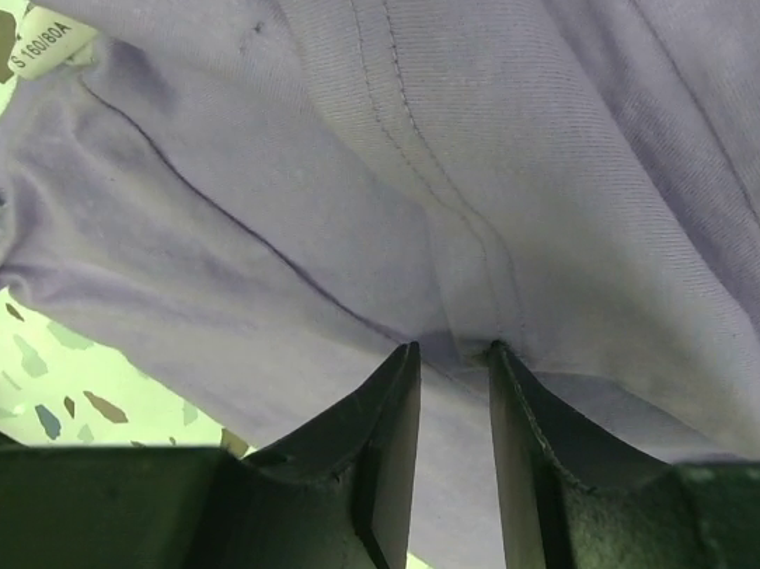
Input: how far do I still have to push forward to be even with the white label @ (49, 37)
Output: About 5.0 centimeters
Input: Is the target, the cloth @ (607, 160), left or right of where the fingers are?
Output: Right
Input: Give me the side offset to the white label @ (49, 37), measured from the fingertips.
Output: Left by 9.8 centimeters
